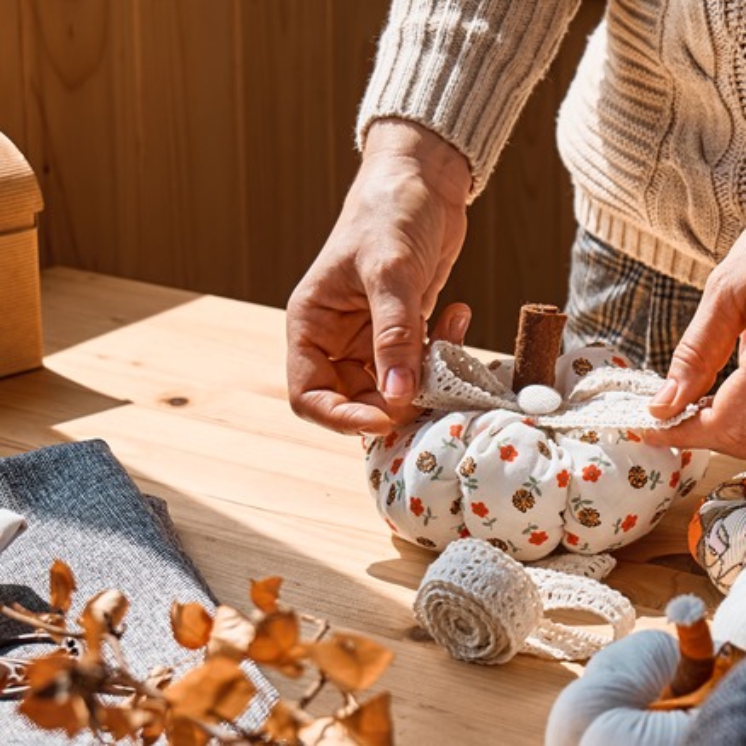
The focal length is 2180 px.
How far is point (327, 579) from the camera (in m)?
1.176
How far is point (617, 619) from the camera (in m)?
1.095
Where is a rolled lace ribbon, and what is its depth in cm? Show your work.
Location: (513, 607)
Opposite edges: (418, 595), (634, 620)
Size in the image = √((634 − 418)² + (620 − 595)²) = 217 px
Actual size ≈ 10.7 cm
Depth = focal length × actual size / size in the image = 2180 × 10.7 / 217 = 107.5 cm
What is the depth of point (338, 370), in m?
1.296
